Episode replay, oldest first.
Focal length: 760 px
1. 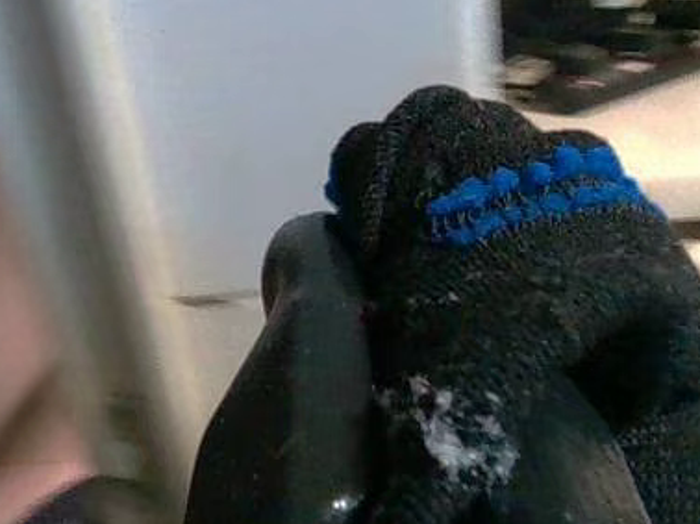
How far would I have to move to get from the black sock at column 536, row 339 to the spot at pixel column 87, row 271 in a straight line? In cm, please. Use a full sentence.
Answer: Measured point to point, the black sock at column 536, row 339 and the spot at pixel column 87, row 271 are 25.9 cm apart.
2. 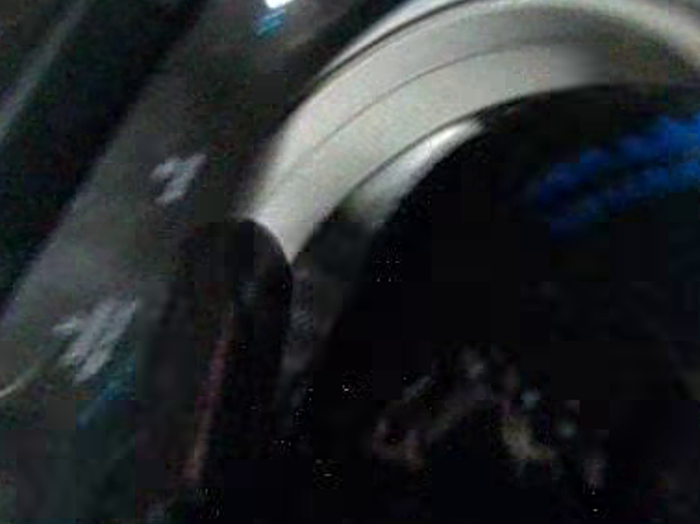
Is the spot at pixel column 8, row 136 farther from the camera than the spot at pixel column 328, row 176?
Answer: No.
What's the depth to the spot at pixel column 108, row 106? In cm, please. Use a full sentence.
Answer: The camera's distance to the spot at pixel column 108, row 106 comes out to 38.4 cm.
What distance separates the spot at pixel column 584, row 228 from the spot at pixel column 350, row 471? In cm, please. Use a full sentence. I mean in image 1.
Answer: The direct distance between the spot at pixel column 584, row 228 and the spot at pixel column 350, row 471 works out to 3.3 cm.
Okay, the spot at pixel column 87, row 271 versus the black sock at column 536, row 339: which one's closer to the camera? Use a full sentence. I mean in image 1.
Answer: Out of the spot at pixel column 87, row 271 and the black sock at column 536, row 339, closest to the camera is the black sock at column 536, row 339.
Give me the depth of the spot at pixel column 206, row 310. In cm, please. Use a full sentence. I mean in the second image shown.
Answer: Along the camera's viewing axis, the spot at pixel column 206, row 310 is 7.8 cm out.
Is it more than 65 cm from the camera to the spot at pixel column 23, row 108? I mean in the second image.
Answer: No.
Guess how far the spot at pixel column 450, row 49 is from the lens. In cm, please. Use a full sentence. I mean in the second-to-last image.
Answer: The depth at the spot at pixel column 450, row 49 is 26.0 cm.
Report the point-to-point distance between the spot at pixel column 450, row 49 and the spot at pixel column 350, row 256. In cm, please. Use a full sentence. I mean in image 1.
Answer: The 3D distance between the spot at pixel column 450, row 49 and the spot at pixel column 350, row 256 comes to 19.1 cm.
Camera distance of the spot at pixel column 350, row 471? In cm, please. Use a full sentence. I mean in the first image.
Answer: From where the picture was taken, the spot at pixel column 350, row 471 is about 6.0 cm away.
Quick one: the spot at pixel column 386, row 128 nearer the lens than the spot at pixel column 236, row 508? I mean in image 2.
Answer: No.
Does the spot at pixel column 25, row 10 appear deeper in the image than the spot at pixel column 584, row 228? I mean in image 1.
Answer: Yes.
